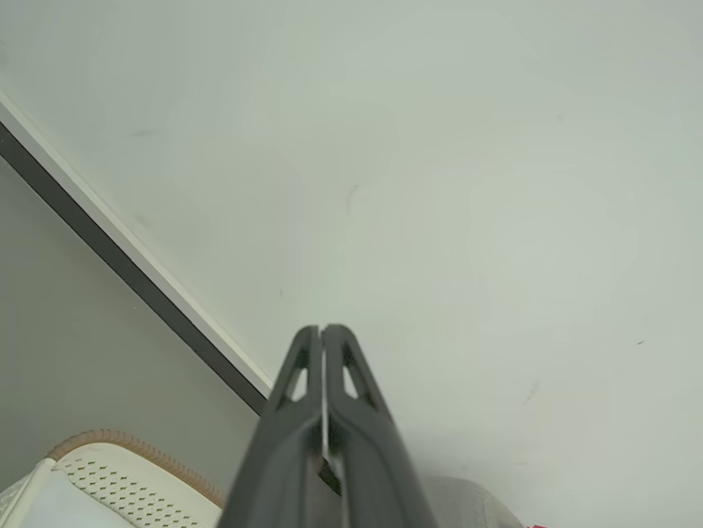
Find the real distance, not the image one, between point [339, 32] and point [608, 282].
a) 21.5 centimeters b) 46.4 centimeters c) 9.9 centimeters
b)
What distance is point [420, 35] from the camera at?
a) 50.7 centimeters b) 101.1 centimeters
a)
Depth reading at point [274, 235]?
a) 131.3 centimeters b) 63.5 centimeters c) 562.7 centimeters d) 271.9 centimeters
b)
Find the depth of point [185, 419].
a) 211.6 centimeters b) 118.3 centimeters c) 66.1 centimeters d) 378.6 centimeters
c)
